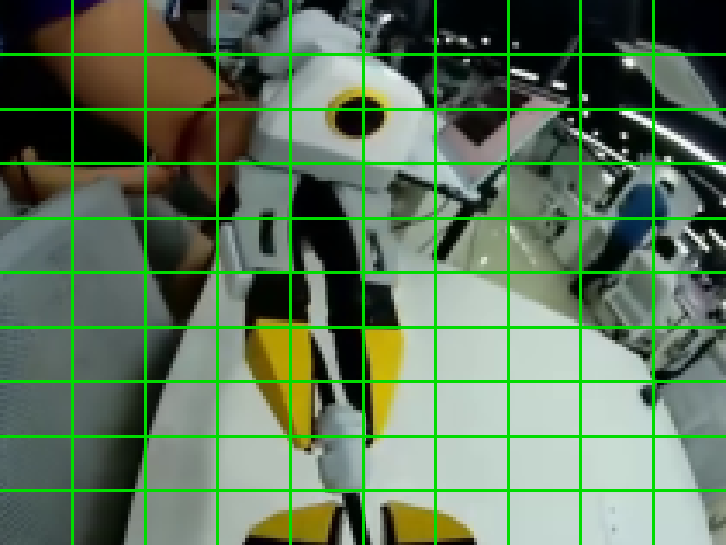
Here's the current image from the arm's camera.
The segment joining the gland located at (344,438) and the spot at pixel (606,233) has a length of 420.2 cm.
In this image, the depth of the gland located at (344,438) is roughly 11.5 cm.
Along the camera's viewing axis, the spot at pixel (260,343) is 12.8 cm out.
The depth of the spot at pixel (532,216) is 431.6 cm.
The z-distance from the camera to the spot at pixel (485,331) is 55.1 cm.
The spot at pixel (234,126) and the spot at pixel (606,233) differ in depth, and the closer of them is the spot at pixel (234,126).
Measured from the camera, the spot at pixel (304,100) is 14.3 cm away.
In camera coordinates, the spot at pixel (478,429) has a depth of 38.0 cm.
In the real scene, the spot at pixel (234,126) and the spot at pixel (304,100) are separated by 7.2 cm, point to point.
